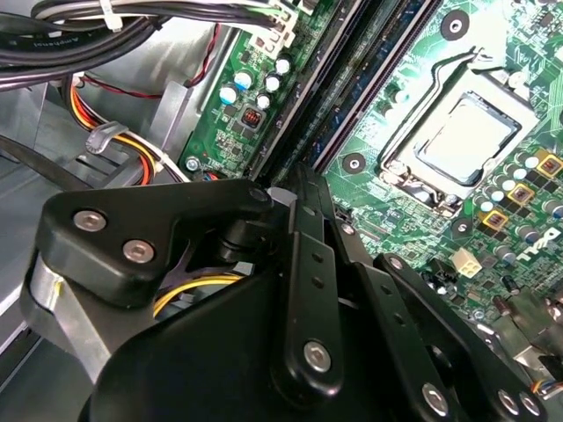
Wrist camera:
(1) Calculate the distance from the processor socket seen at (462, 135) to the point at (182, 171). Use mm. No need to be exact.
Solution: 143 mm
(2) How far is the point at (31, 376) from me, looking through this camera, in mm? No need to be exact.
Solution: 167 mm
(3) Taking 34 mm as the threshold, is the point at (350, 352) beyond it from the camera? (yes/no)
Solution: yes
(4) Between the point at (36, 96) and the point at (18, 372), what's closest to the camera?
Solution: the point at (36, 96)
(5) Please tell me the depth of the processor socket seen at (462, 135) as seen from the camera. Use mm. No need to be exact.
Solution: 168 mm
